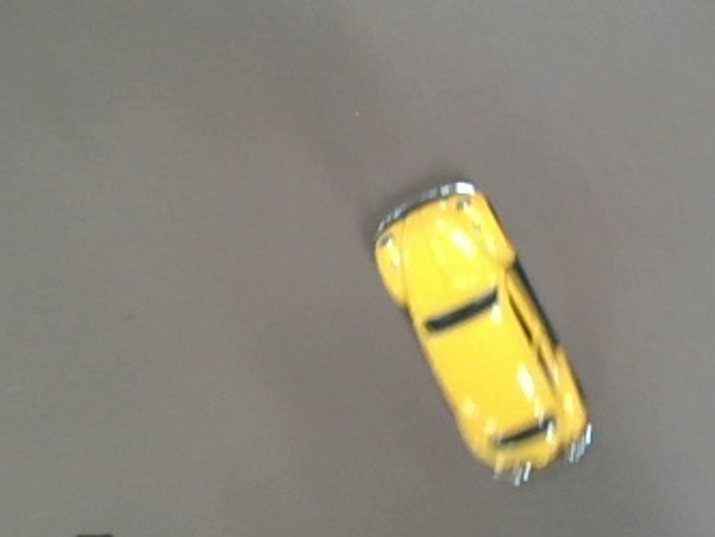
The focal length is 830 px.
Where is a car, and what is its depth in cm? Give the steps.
Location: (484, 361)
Endpoints: (415, 200), (548, 462)
Size in pixels = √((548 - 415)² + (462 - 200)²) = 294 px
Real size ≈ 10.6 cm
Depth = focal length × real size / size in pixels = 830 × 10.6 / 294 = 29.9 cm
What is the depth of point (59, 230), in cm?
33.4
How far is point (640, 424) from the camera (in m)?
0.320
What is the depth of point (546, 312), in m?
0.317
